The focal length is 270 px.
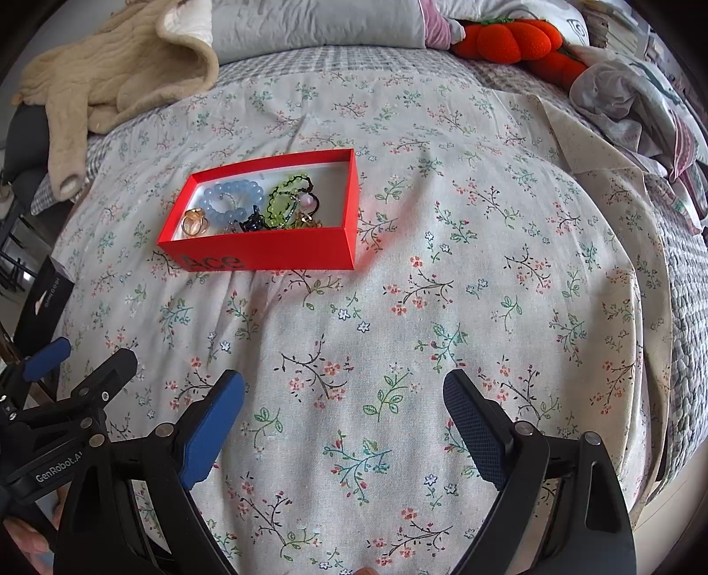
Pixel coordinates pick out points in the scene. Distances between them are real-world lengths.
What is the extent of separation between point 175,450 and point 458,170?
34.0cm

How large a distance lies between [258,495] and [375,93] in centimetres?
53.3

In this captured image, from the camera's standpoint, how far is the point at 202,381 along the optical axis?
0.664 feet

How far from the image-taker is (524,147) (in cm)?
32.5

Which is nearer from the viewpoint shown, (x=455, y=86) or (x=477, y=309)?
(x=477, y=309)

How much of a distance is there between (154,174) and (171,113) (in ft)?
0.614

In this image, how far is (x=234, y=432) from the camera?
0.176 metres

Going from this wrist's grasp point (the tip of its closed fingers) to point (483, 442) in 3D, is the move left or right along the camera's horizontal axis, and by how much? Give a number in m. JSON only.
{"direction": "right", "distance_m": 0.044}

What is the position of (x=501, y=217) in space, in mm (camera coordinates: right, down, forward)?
(162, -86, 244)

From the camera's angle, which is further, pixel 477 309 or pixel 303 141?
pixel 303 141

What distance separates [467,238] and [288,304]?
175 millimetres

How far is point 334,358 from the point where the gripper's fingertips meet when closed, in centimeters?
7.3

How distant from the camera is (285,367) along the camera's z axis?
197 mm

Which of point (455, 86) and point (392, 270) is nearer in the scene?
point (392, 270)

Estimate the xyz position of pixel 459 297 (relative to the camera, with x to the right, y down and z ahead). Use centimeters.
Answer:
(9.3, -0.1, 21.3)

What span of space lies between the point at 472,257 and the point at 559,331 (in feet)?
0.361

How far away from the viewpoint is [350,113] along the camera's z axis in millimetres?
365

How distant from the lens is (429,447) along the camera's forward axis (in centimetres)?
16.5

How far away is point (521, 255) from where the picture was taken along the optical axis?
223 millimetres

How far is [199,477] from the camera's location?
0.063m

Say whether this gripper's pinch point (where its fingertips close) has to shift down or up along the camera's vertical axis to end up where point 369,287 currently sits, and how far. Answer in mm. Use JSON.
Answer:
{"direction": "up", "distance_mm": 46}

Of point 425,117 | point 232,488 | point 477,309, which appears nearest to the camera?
point 232,488

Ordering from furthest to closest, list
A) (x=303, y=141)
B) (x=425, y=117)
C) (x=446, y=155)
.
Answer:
(x=425, y=117) → (x=303, y=141) → (x=446, y=155)

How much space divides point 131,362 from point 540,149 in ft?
1.865

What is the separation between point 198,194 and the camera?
24.5cm

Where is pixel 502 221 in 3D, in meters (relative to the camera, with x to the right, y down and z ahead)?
(0.162, -0.081, 0.242)

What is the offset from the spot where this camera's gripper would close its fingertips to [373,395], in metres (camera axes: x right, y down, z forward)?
(0.018, 0.032, 0.055)
